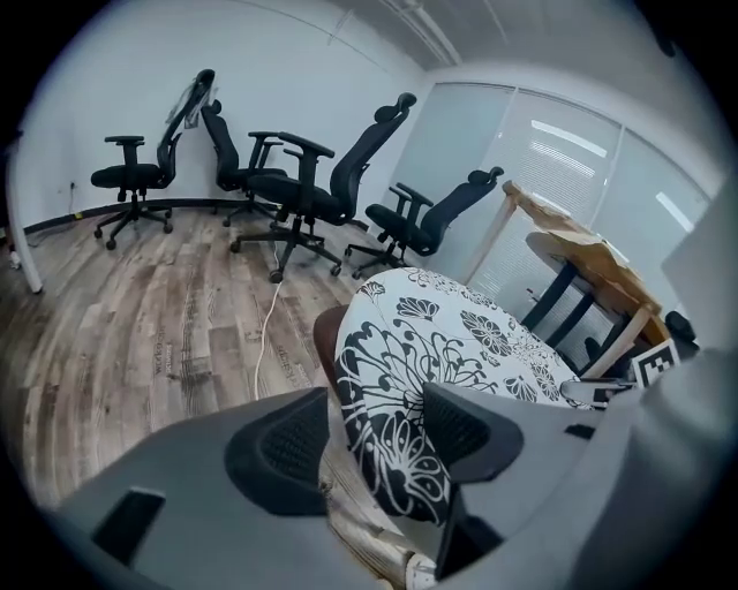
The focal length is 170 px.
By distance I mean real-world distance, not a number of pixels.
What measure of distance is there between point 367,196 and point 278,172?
1167 millimetres

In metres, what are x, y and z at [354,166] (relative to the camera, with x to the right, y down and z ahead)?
(-0.071, -0.622, 0.716)

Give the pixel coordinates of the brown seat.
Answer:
[329, 340]

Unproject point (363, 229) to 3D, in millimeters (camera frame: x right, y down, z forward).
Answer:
(-76, -918, 2303)

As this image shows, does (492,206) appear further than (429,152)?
No

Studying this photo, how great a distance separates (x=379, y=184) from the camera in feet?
6.737

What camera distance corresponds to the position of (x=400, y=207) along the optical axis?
138.5 cm

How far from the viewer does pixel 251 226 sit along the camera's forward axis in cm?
118.7

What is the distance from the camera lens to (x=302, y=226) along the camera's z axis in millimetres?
1453

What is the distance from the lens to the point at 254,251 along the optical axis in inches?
36.27

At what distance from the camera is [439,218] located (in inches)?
42.89

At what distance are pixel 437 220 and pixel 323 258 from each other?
0.841 metres

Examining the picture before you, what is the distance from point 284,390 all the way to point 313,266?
76.4cm

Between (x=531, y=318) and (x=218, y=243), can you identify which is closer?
(x=531, y=318)

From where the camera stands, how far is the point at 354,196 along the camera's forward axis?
0.786 metres

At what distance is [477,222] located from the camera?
1.408 meters

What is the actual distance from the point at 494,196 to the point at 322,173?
1803mm

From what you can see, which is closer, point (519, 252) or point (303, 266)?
point (303, 266)
